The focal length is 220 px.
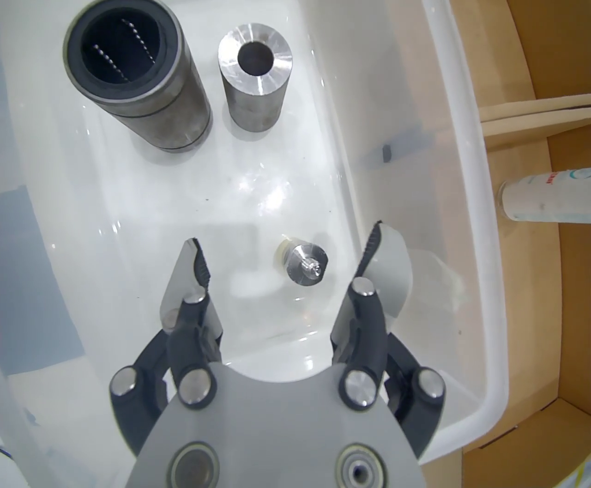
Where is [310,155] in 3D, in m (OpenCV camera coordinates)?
(0.019, -0.060, 0.170)

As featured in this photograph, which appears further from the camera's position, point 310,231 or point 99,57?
point 310,231

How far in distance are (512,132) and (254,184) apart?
169 millimetres

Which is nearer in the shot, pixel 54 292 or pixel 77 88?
pixel 77 88

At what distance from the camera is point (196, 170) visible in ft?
0.527

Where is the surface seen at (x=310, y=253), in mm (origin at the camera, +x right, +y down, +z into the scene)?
(13, 11, 126)

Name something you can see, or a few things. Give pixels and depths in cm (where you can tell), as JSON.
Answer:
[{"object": "small metal stud", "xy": [304, 264], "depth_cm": 12.5}, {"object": "dark cylinder", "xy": [138, 79]}, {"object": "clear bin", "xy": [467, 222]}, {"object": "steel sleeve", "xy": [256, 77], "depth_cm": 11.2}]

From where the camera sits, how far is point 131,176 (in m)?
0.155

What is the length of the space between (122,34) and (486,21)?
0.296 meters

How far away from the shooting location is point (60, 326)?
15.5 centimetres

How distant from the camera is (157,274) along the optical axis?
0.532ft

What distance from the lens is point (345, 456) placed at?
0.045m

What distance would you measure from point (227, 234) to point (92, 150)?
0.111 m

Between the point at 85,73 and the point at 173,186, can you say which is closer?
the point at 85,73

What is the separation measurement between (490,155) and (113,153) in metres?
0.310

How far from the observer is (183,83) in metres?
0.100

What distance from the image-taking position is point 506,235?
195 mm

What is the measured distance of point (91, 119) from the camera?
0.484ft
